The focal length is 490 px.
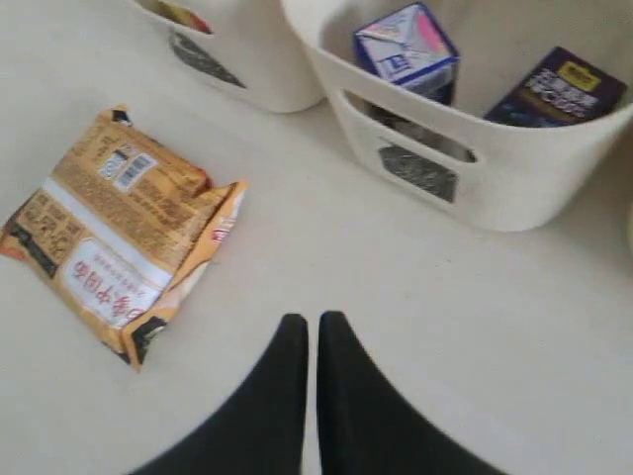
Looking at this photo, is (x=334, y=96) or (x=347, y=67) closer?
(x=347, y=67)

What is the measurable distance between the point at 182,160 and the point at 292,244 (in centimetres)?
10.2

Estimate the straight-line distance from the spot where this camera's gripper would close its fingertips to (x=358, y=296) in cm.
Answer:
21.0

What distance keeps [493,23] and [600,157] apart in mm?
174

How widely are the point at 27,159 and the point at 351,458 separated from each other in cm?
47.3

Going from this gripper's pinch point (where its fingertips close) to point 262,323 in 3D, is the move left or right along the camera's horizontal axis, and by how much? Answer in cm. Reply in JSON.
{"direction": "left", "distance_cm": 3.6}

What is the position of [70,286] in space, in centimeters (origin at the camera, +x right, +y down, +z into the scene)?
(-16.8, 4.8, 33.7)

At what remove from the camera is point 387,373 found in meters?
0.304

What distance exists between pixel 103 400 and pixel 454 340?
0.790 feet

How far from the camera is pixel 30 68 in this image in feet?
1.618

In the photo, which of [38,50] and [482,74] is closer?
[482,74]

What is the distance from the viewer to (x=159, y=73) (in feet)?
1.474

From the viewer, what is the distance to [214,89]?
42.7cm

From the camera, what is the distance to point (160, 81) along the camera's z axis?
0.445 metres

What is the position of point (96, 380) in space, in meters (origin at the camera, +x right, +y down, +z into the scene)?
(-0.154, 0.115, 0.347)

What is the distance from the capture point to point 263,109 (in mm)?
405

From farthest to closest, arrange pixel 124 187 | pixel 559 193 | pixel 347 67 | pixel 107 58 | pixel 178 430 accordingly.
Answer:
pixel 107 58, pixel 124 187, pixel 178 430, pixel 559 193, pixel 347 67

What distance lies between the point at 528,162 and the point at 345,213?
6.40 inches

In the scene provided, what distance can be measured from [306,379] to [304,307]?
9.21 inches

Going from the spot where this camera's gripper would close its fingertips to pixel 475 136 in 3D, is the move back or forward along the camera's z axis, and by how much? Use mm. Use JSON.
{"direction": "forward", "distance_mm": 81}

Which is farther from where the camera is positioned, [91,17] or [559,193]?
[91,17]

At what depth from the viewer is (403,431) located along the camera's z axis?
0.069m

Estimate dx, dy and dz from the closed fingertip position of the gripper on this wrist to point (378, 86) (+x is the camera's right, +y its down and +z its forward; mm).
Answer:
(28, -90, 96)

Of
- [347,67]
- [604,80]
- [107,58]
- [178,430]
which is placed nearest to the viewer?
[347,67]

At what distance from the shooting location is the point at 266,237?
1.179 ft

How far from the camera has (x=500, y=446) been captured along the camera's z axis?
0.906ft

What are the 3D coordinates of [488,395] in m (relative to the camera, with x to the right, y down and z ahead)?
(0.101, 0.104, 0.288)
